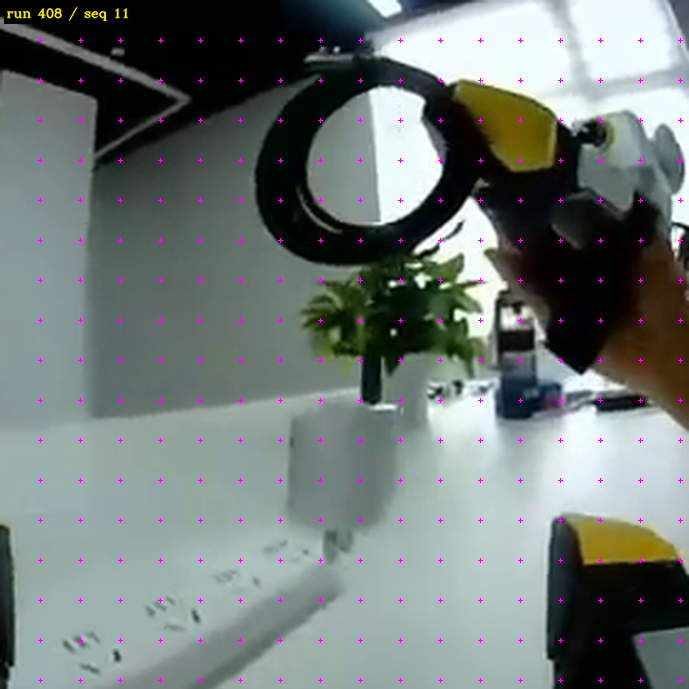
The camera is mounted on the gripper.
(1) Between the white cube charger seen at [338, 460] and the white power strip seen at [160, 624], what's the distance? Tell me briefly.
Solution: Just about 4.3 inches.
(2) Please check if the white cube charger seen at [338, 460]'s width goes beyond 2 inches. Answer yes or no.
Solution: No
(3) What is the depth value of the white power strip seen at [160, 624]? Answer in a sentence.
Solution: The depth is 7.2 inches.
